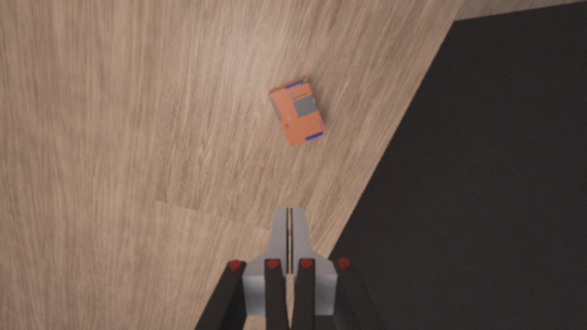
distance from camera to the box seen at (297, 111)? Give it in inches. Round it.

Somewhere near 15in.

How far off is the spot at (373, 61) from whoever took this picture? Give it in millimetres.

The depth is 382mm.

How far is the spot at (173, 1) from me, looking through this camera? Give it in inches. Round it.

Close to 14in.

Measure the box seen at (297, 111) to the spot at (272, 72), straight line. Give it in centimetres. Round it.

It comes to 8cm.

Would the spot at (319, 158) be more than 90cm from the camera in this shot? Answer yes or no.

no

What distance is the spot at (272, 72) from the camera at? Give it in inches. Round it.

It's about 15in away.

